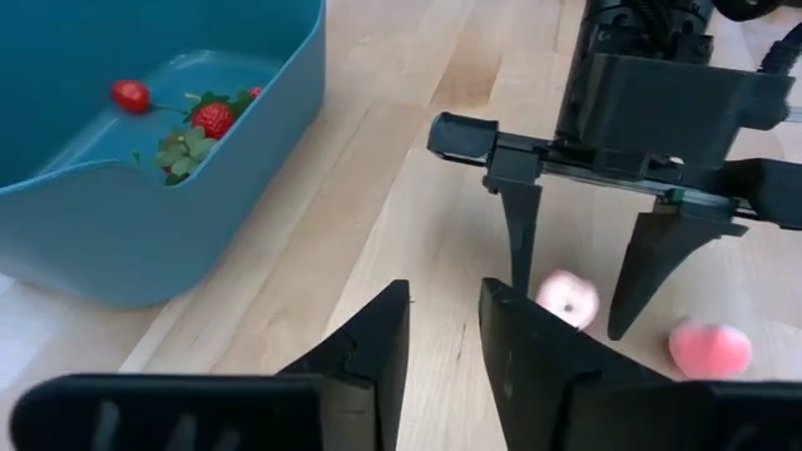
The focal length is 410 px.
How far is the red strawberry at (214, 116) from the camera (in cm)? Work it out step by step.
Physical span ≈ 2.4 cm
Endpoints: (205, 130), (224, 104)
Apparent span = sqrt((224 - 205)^2 + (130 - 104)^2) = 32 px
Distance from the camera = focal length * physical span / apparent span = 410 * 2.4 / 32 = 30.8 cm
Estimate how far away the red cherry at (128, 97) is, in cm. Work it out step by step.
Physical span ≈ 2.8 cm
Endpoints: (112, 97), (149, 97)
Apparent span = 149 - 112 = 37 px
Distance from the camera = focal length * physical span / apparent span = 410 * 2.8 / 37 = 31.0 cm
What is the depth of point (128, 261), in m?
0.19
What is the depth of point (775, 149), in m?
0.32
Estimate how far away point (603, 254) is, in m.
0.26
